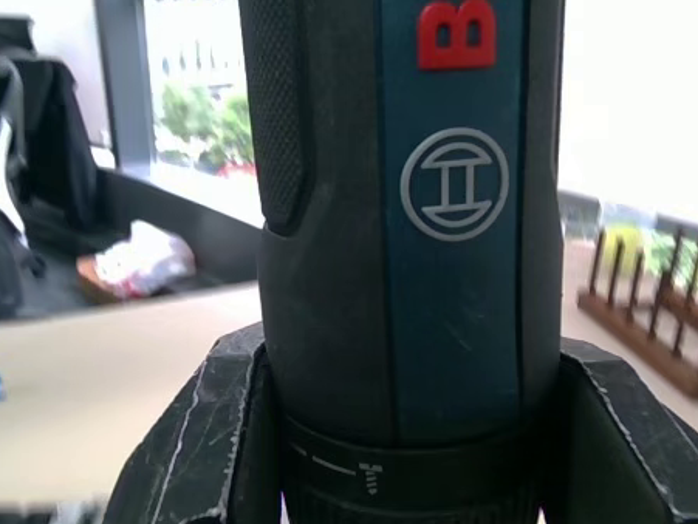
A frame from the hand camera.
Question: How far off is point <260, 45> from whoever took this picture? Tell me briefly.
Answer: 2.5 in.

Question: Give me the range from the camera to point <350, 385>. Answer in a sentence.
Answer: The depth is 2.7 in.

Question: Is the separation between point <492, 90> and the camera under 1.5 in? Return a boolean.
Answer: False

